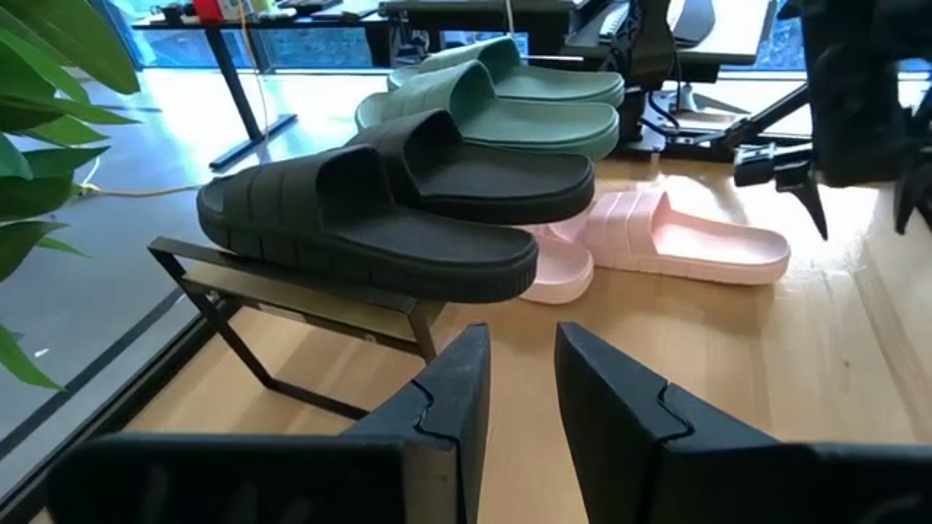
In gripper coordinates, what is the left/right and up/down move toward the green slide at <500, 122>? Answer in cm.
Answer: To line the gripper up with the green slide at <500, 122> in its own frame, it should move 1.6 centimeters to the right and 3.3 centimeters up.
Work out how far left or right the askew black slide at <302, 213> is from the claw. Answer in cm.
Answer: Probably 10.6 centimeters to the left.
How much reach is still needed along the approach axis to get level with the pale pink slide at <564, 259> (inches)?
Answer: That'd be 16.3 inches.
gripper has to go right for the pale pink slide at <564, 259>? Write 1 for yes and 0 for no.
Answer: 1
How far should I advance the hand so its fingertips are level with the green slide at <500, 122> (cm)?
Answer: The green slide at <500, 122>: 35.9 centimeters.
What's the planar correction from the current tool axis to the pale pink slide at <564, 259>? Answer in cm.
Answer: Go 9.5 centimeters to the right and 11.9 centimeters down.
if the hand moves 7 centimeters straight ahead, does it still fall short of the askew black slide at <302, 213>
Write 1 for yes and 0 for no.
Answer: 1
